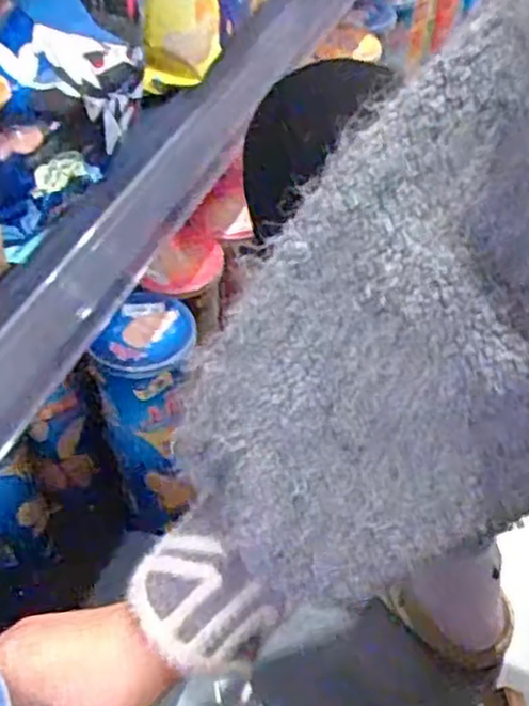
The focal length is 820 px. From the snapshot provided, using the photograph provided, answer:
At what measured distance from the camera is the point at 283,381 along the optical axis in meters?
0.303

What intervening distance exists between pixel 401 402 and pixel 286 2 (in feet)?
1.496

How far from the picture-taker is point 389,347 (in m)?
0.287

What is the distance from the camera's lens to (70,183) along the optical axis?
45.1cm

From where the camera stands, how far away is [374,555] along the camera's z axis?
1.006 feet

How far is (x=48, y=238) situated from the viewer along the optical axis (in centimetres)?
44.0

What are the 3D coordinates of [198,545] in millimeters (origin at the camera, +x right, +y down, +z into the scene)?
(-28, 84, 357)

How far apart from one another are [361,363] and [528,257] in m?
0.068

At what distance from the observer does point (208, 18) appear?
20.33 inches

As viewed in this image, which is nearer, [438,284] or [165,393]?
[438,284]

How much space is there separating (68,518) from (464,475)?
1.396ft

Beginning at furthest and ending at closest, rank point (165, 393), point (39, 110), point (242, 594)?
1. point (165, 393)
2. point (39, 110)
3. point (242, 594)

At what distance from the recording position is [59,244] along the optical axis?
0.446 meters

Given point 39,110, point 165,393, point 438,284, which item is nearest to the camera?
point 438,284

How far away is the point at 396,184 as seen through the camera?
0.288 metres

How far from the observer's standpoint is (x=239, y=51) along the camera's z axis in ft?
1.918

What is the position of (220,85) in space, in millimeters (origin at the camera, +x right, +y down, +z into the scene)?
(-29, -182, 568)

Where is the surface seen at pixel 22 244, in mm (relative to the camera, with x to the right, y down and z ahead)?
(-124, -56, 430)

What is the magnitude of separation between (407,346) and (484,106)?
8.8 cm

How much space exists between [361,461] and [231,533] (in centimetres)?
6.1

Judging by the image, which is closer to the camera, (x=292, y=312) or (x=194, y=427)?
(x=292, y=312)

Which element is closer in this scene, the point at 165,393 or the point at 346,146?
the point at 346,146

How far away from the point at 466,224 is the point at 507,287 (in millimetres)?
27
